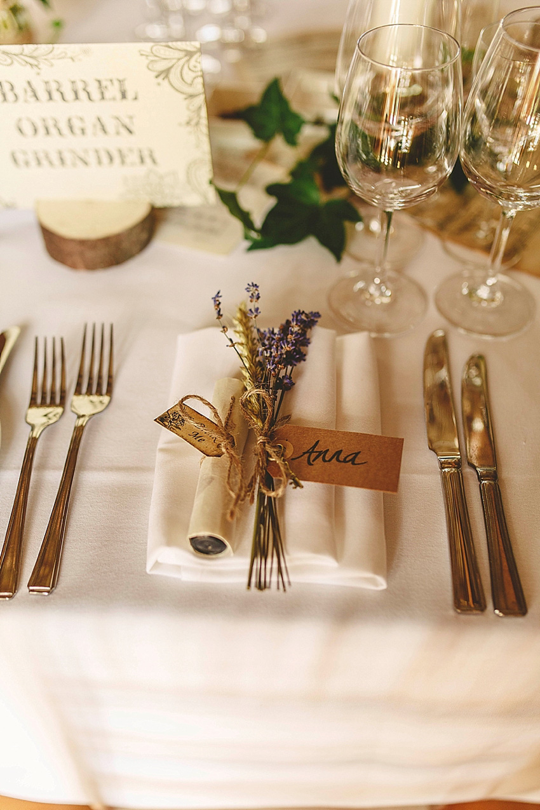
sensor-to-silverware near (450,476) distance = 0.494 m.
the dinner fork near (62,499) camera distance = 0.482 m.
